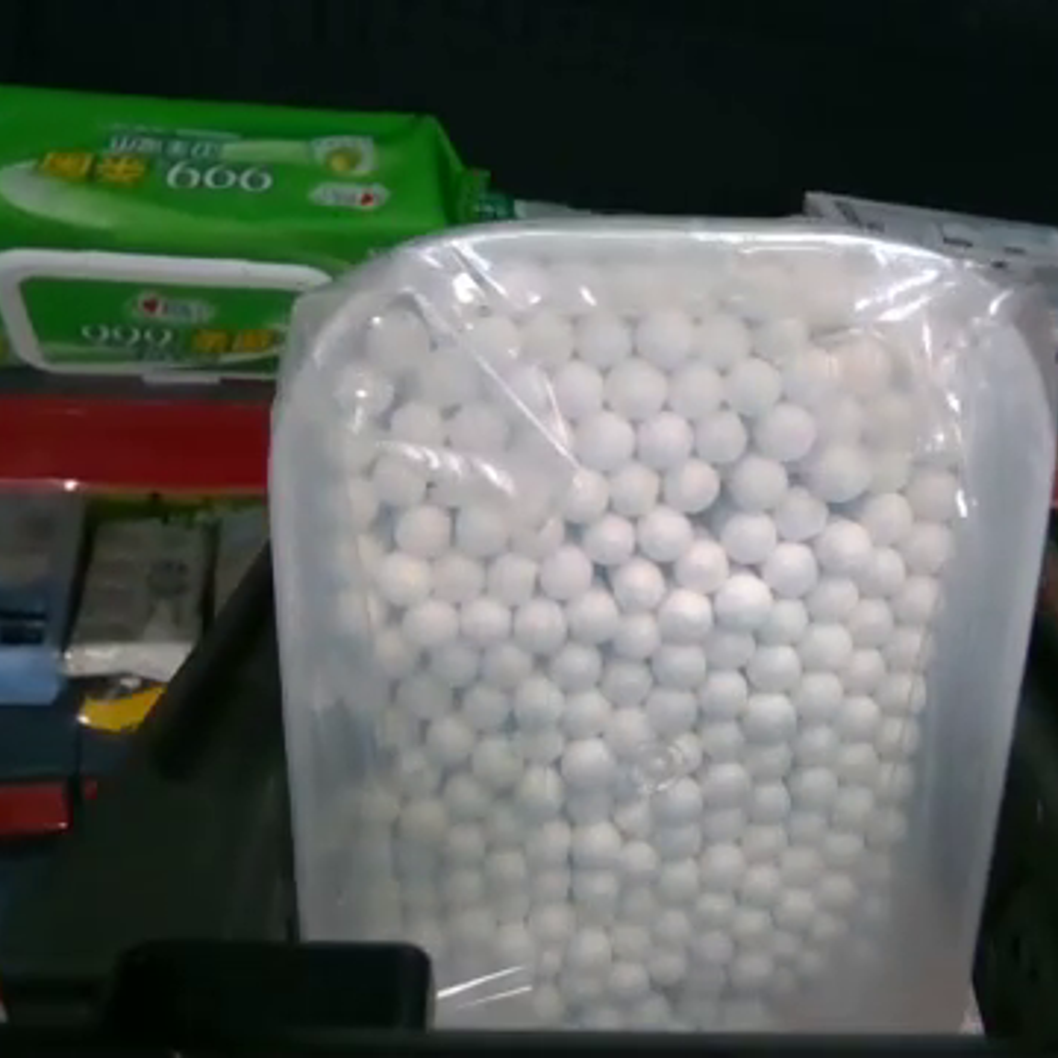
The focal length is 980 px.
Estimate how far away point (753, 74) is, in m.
0.617
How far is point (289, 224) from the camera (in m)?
0.328
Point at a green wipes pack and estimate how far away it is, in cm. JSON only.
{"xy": [121, 221], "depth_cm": 31.4}
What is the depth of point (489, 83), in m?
0.588
